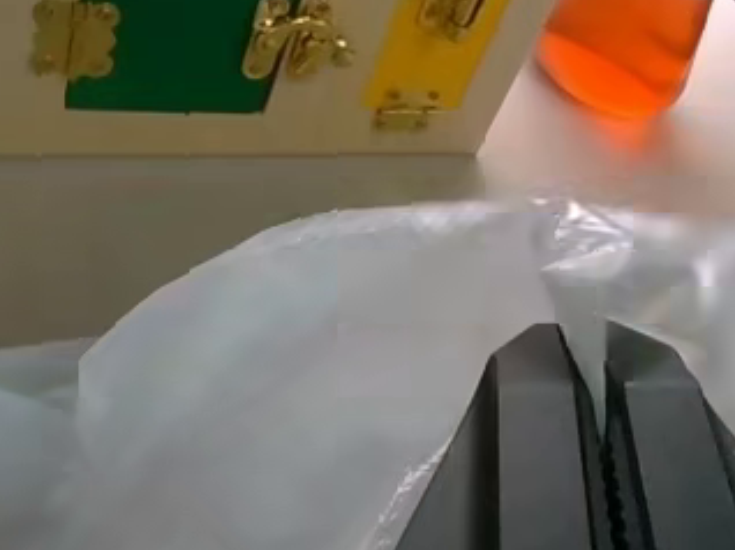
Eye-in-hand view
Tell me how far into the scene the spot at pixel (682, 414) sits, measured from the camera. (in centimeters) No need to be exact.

7 centimeters

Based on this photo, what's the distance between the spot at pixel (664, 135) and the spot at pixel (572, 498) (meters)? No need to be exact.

0.42 meters

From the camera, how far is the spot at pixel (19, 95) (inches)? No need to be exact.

11 inches

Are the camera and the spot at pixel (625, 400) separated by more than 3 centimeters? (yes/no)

yes

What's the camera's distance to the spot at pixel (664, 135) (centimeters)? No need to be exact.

45 centimeters

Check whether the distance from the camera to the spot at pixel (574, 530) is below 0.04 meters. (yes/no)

no

